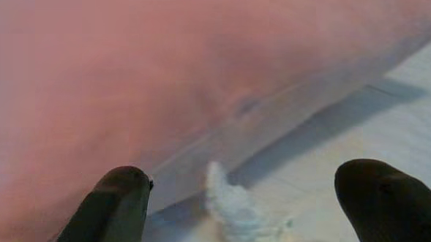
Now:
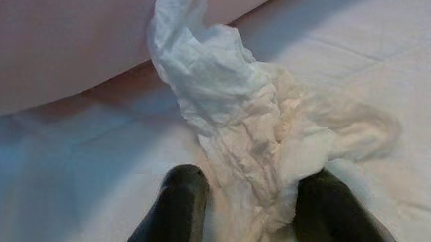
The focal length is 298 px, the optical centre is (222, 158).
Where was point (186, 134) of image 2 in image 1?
[206, 234]
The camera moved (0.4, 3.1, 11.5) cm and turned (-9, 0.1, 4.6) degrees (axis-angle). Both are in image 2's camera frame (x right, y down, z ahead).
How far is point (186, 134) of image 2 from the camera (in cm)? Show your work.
In image 1: (206, 234)
Lens distortion: small
With the camera's turn undone = (206, 234) rotated by (9, -0.1, -4.6) degrees = (210, 187)
Disparity in y = 187 − 134 = 53 px
Pixels from centre = 187 − 158 = 29 px
Depth = (focal length × move down − pixels from centre × move ahead) ÷ disparity = (298 × 3.1 − 29 × 11.5) ÷ 53 = (923.8 − 333.5) ÷ 53 = 590.3 ÷ 53 = 11.1 cm
